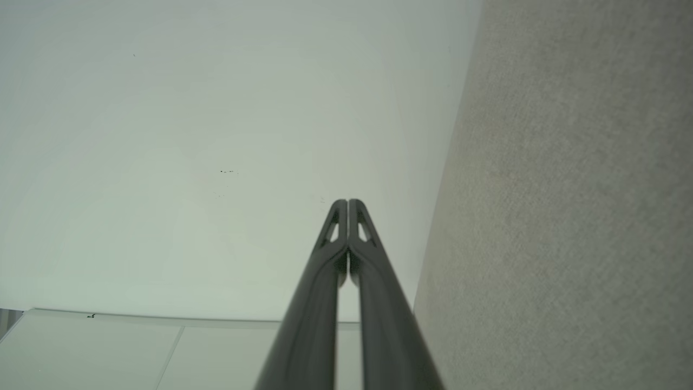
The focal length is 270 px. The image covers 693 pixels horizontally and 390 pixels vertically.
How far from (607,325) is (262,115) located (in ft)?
2.017

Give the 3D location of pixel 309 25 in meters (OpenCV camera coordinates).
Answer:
(-0.068, -0.320, 0.496)

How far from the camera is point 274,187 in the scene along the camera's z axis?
69.5cm

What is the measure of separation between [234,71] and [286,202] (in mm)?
340

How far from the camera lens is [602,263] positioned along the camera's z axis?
139 mm

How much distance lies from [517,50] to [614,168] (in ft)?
0.420

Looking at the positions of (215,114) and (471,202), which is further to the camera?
(215,114)

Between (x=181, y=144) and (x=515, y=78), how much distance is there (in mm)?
683

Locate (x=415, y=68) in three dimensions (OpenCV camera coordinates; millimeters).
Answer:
(144, -255, 533)

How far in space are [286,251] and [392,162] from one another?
1.413 feet

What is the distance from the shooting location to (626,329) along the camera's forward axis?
0.415 ft

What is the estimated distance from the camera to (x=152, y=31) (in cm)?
50.2

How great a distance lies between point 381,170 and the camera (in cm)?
66.3

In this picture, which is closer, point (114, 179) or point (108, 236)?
point (114, 179)

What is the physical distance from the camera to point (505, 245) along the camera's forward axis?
0.224 metres

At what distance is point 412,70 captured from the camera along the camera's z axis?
1.757 feet

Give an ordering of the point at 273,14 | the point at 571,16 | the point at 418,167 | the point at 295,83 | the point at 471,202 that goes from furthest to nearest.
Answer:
the point at 418,167
the point at 295,83
the point at 273,14
the point at 471,202
the point at 571,16

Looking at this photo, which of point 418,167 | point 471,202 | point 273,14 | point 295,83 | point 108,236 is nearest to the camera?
point 471,202

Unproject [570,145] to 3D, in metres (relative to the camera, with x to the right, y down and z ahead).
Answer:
(0.141, -0.029, 0.159)

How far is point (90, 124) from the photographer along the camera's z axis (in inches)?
23.20

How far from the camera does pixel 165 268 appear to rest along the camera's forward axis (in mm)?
823

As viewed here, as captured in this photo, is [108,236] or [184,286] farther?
[184,286]

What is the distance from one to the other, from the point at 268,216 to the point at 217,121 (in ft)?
0.938
